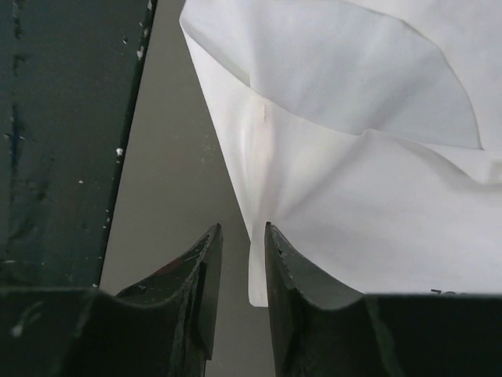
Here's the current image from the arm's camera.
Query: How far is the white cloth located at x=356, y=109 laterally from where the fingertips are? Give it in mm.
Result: 54 mm to the right
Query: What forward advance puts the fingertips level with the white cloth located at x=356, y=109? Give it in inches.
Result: 1.7 in
